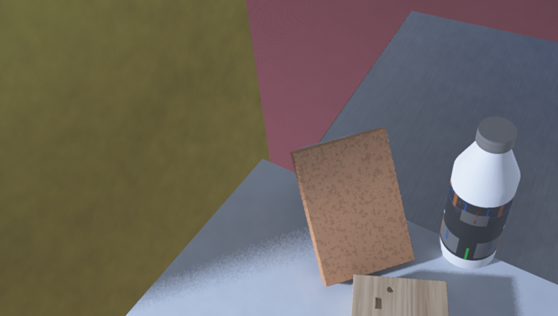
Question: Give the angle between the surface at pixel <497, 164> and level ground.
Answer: 66 degrees

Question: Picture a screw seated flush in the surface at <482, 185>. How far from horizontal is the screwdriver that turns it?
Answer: 24 degrees

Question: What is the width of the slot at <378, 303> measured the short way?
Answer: 6 millimetres

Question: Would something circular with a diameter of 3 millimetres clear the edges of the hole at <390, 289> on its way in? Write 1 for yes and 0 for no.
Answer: 1

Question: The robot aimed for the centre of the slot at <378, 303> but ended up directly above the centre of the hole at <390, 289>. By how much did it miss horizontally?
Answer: 18 millimetres

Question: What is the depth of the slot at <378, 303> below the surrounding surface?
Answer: 4 millimetres

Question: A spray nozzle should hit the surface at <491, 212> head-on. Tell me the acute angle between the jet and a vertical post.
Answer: 90 degrees

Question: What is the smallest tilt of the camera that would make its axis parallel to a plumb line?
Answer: 43 degrees

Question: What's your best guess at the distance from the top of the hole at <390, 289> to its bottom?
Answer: 3 millimetres

